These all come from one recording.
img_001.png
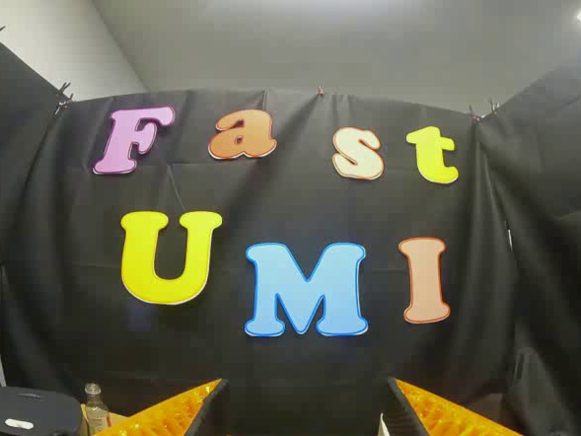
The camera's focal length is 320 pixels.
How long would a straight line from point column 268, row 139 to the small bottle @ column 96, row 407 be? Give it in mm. Approx. 1062 millimeters.
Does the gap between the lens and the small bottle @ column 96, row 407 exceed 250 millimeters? Yes.
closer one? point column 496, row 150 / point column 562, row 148 Point column 562, row 148.
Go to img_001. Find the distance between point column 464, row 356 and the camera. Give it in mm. Approx. 797 millimeters.
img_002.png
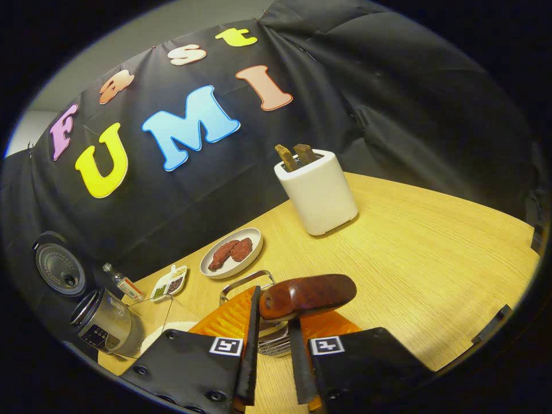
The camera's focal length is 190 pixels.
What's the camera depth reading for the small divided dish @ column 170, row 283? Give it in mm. Approx. 473 millimeters.
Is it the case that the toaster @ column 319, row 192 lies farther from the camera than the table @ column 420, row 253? Yes.
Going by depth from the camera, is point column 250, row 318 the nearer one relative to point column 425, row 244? Yes.
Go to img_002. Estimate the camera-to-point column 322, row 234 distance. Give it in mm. Approx. 380 millimeters.
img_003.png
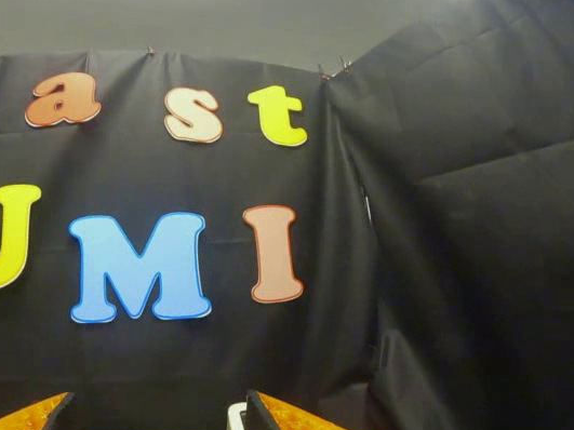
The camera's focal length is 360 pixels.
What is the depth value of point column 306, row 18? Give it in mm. Approx. 2049 millimeters.
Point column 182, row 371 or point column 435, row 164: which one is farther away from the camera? Point column 435, row 164.
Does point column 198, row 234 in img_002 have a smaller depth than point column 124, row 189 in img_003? Yes.
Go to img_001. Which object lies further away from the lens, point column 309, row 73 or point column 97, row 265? Point column 309, row 73.
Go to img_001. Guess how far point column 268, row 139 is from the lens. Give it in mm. Approx. 1084 millimeters.
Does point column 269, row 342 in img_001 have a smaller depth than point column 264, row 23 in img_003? Yes.
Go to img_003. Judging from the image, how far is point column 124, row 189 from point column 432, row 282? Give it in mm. Approx. 894 millimeters.
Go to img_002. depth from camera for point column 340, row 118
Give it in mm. Approx. 702 millimeters.
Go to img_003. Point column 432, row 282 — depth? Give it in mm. Approx. 902 millimeters.
